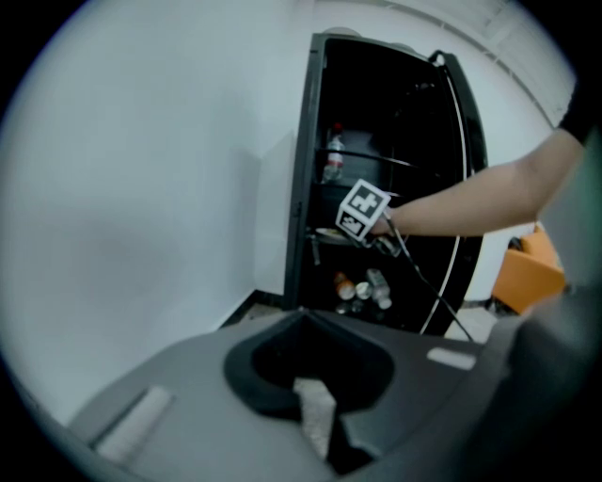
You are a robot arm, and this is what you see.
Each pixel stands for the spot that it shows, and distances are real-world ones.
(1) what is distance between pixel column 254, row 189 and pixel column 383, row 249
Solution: 55.3 cm
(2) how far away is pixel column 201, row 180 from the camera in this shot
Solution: 32.3 cm
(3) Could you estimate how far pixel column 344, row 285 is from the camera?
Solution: 43.3 cm
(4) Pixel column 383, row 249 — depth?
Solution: 29.1 cm
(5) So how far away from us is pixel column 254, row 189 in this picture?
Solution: 59.2 cm
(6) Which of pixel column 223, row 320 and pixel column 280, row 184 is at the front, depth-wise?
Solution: Pixel column 223, row 320
